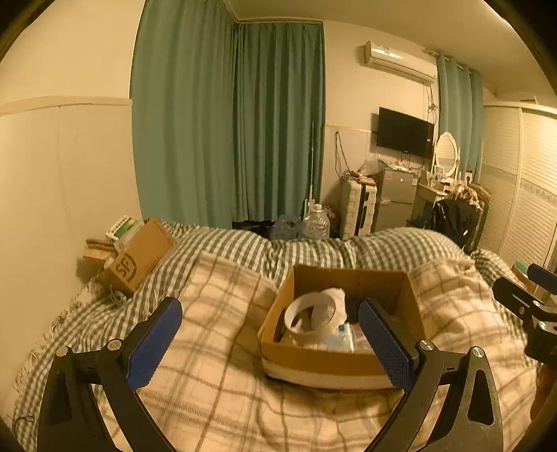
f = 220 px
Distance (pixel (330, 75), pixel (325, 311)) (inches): 93.5
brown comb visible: Nope
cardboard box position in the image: (327, 366)
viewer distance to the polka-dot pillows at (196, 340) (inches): No polka-dot pillows in view
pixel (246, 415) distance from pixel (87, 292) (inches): 20.5
